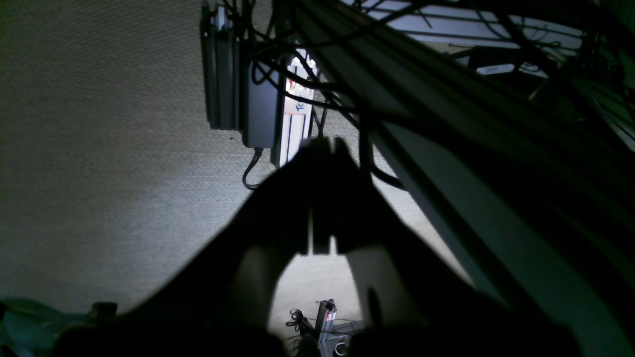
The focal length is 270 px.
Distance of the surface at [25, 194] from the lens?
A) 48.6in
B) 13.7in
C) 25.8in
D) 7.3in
C

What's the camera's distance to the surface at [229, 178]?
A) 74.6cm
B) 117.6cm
A

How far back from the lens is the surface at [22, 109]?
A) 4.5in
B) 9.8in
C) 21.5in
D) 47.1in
C

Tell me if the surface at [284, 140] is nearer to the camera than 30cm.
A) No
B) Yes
A

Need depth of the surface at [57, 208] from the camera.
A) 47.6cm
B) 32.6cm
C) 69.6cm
C

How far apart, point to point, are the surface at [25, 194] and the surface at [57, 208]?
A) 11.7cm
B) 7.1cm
B

